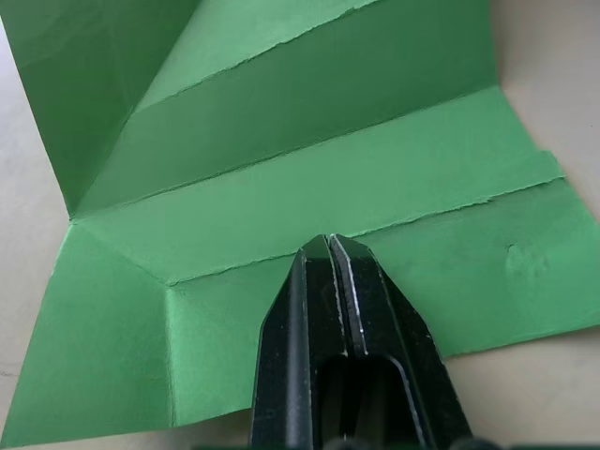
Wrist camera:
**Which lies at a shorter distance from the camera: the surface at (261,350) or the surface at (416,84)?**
The surface at (261,350) sits closer.

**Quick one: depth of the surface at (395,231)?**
Roughly 10.1 cm from the viewpoint.

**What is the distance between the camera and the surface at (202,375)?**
Approximately 10.0 cm.

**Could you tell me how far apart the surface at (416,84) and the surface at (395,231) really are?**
Close to 4.6 cm.

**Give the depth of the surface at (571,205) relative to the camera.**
Close to 9.4 cm.

